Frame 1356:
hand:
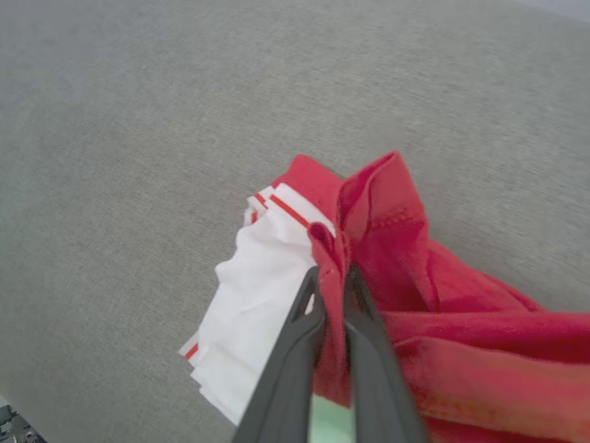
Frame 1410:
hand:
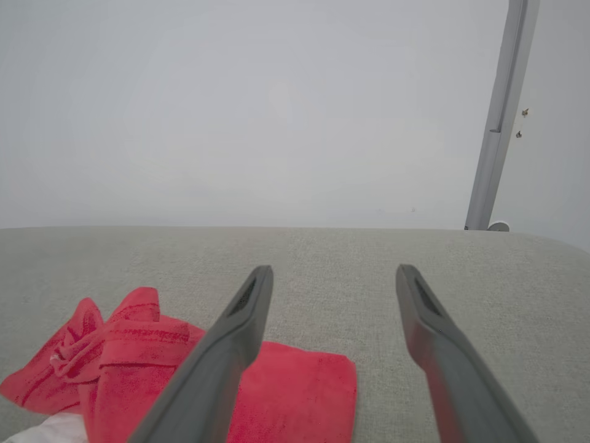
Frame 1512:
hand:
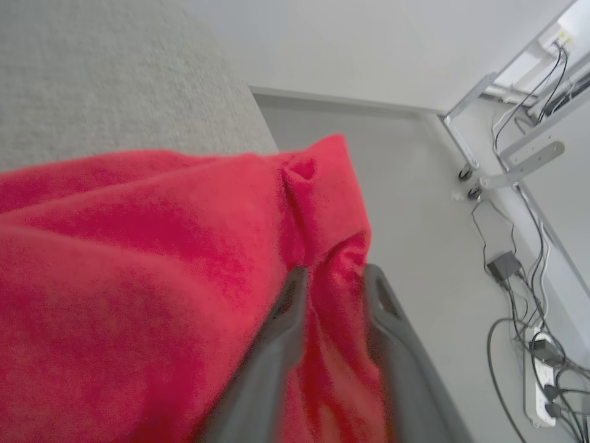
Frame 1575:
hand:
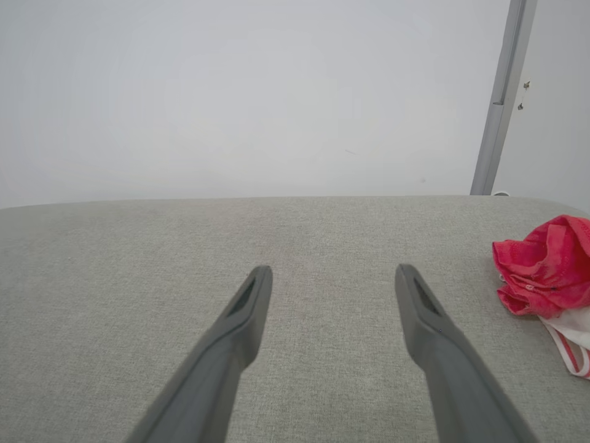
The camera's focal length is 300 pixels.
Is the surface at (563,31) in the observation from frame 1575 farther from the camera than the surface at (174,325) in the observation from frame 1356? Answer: yes
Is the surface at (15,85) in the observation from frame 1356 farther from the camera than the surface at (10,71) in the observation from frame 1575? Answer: no
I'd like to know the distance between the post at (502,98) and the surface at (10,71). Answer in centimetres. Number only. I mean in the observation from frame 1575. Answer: 95.2
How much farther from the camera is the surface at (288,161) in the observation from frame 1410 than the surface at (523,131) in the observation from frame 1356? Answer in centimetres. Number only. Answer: 40.2
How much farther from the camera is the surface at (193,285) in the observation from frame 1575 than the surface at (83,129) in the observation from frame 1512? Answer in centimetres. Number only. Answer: 13.7
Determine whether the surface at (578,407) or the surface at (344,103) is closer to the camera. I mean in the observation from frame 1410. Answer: surface at (578,407)
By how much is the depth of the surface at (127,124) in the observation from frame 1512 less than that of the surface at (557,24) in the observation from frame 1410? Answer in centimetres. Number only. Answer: 21.1
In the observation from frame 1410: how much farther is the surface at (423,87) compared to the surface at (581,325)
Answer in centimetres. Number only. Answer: 23.4
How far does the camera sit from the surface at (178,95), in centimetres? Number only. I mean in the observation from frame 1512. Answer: 22.2
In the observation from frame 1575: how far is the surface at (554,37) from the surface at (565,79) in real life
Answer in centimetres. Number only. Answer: 7.8
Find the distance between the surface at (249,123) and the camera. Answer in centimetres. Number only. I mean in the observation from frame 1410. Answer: 56.5
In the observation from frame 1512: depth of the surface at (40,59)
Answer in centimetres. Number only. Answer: 19.1
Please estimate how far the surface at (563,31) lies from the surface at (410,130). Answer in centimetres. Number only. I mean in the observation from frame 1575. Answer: 28.8
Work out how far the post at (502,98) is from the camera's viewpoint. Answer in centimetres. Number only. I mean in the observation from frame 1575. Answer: 50.9
